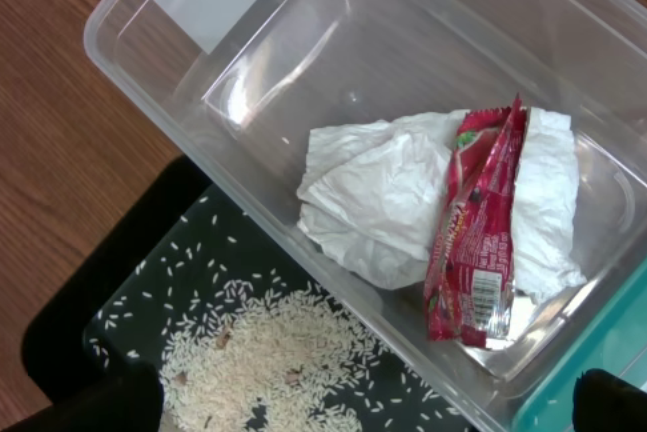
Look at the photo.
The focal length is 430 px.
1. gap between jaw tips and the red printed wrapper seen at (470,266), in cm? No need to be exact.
16
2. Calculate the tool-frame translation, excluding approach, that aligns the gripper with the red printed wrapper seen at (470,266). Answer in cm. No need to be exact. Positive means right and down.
(6, 5)
